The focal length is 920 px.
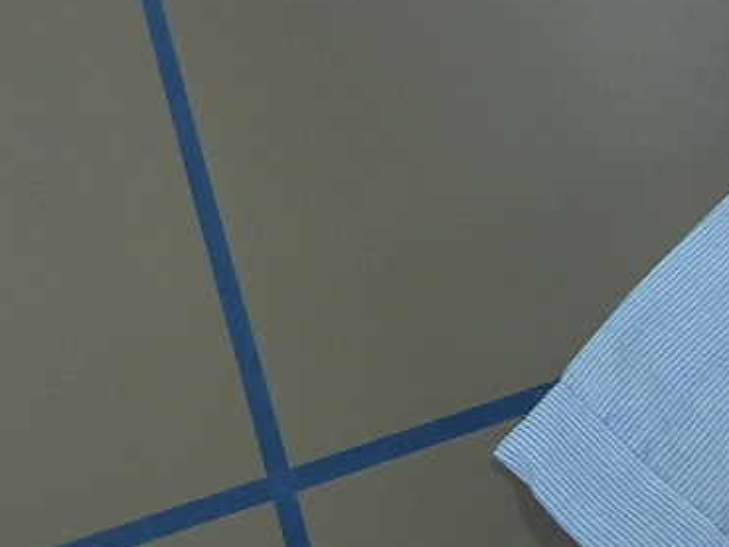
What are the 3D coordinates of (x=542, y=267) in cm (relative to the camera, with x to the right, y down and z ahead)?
(8.3, -0.3, 42.7)

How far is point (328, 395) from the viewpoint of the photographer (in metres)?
0.41

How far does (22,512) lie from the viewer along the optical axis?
398 millimetres

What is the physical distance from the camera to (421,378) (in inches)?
16.25

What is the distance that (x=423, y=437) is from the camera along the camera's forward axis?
0.41 m

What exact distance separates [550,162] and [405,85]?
0.08 meters

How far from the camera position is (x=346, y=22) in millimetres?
469

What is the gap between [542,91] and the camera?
1.493 feet

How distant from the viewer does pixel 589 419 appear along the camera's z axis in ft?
1.32

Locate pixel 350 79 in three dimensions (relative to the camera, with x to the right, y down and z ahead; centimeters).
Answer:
(-0.7, -9.8, 45.9)

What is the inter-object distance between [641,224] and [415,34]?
148 millimetres

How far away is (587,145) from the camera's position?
445 mm

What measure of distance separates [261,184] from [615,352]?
0.18 meters

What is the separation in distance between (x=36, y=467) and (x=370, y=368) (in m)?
0.15

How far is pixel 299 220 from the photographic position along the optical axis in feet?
1.43

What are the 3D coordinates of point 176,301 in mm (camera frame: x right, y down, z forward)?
(-86, 12, 425)

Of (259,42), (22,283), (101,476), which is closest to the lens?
(101,476)

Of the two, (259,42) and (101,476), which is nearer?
(101,476)

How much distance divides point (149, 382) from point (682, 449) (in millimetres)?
234

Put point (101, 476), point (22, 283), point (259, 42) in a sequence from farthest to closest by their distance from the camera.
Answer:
1. point (259, 42)
2. point (22, 283)
3. point (101, 476)

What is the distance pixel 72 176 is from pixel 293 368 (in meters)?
0.14

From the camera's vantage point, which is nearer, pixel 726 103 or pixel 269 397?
pixel 269 397

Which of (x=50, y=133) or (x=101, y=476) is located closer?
(x=101, y=476)
